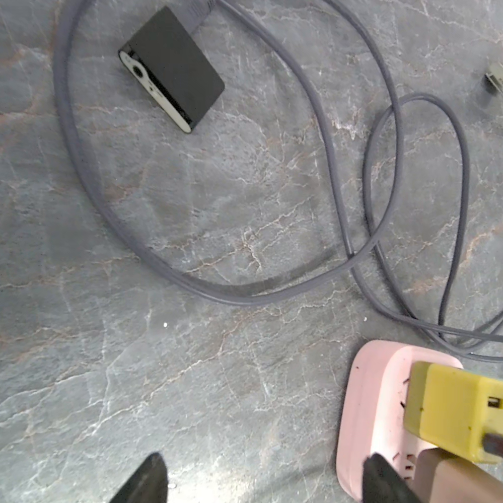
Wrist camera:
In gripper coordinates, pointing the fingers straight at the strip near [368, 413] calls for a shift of 6.2cm to the right and 7.4cm down.
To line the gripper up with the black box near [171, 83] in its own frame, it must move 9.1cm up.
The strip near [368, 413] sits 12.8cm from the gripper's fingertips.
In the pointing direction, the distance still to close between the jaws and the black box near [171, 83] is 10.7cm.
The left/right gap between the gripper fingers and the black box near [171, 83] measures 4.2cm to the left.
